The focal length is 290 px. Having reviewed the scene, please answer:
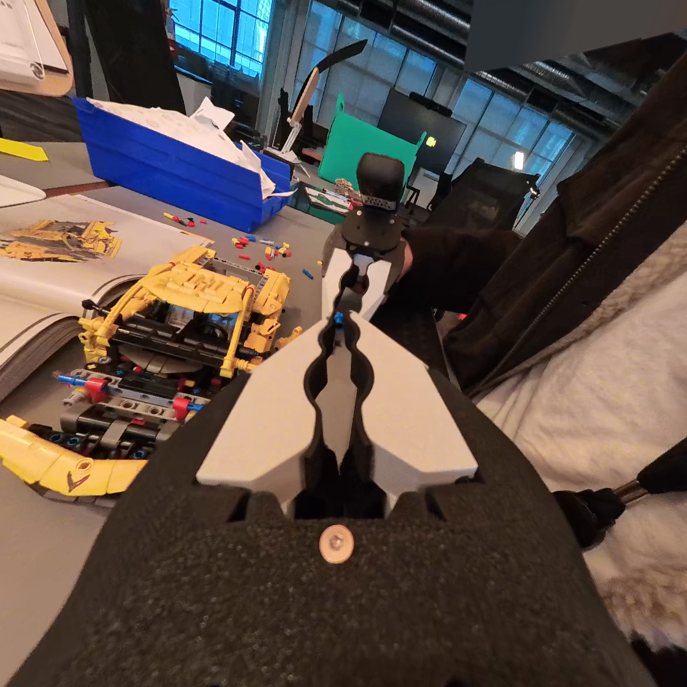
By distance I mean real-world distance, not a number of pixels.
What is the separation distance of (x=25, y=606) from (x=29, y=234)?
33.4 centimetres

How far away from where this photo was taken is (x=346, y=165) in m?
1.292

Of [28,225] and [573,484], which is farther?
[28,225]

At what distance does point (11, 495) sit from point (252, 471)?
173mm

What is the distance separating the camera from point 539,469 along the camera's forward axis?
21.7 centimetres

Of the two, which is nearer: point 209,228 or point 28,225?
point 28,225

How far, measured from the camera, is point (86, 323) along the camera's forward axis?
0.627 feet

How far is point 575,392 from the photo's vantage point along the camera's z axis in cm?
20.6

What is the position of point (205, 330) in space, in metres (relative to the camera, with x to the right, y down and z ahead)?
(-0.116, -0.011, 0.242)

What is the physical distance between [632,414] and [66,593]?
0.311 meters

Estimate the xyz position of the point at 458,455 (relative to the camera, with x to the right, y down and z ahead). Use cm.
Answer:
(2.7, 2.7, 6.9)

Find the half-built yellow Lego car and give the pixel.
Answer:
[178, 319]

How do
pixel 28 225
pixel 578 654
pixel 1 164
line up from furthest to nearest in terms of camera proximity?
pixel 1 164, pixel 28 225, pixel 578 654

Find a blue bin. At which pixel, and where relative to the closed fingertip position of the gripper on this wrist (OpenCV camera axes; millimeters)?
[178,171], offset (-262, -259, 306)

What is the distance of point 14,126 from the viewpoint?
2.204 meters

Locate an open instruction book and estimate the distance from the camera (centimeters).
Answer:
[55,267], 23.5 centimeters

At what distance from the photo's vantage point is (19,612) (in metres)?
0.118

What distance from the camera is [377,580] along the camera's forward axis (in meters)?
0.045

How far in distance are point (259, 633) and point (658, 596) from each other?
0.718 feet

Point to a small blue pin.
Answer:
(339,321)

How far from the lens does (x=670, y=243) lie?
18.5 centimetres
